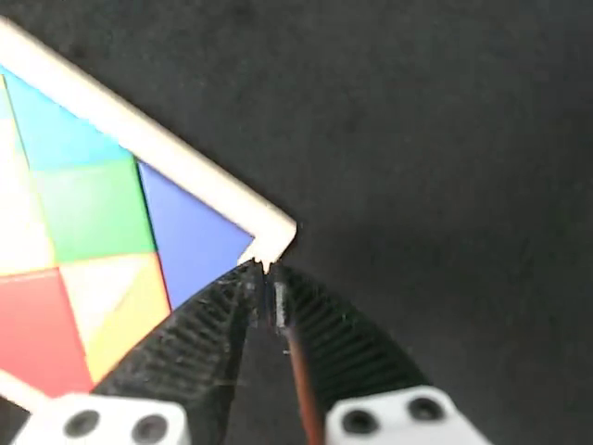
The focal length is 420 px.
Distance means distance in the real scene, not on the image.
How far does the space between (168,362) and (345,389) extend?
37 millimetres

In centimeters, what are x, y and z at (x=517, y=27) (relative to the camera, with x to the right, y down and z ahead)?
(7.7, -6.4, 14.4)

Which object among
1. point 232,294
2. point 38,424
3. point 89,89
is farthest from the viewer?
point 89,89

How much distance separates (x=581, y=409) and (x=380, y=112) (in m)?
0.160

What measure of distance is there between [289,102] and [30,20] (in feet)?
0.283

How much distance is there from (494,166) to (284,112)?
7.9 centimetres

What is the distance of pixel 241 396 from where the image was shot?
171mm

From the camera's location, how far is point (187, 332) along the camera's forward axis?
9.9cm

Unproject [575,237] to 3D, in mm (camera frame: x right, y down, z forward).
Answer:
(111, 8, 164)

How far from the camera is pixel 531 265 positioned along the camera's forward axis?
166 mm

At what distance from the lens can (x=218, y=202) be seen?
148 mm

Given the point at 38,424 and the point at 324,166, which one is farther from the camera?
the point at 324,166

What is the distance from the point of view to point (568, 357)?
17.7 centimetres

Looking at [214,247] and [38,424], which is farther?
[214,247]

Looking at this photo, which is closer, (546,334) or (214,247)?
(214,247)

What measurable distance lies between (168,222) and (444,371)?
0.126 meters

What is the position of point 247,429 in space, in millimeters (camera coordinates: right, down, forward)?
(-18, 89, 175)

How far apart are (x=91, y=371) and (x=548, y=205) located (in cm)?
18.4

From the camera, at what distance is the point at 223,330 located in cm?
10.0

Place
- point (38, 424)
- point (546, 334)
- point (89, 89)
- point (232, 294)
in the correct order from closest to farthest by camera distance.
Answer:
point (38, 424) → point (232, 294) → point (89, 89) → point (546, 334)

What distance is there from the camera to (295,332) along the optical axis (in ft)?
0.341

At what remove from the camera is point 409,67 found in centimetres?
14.5

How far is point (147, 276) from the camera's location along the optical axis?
0.153m
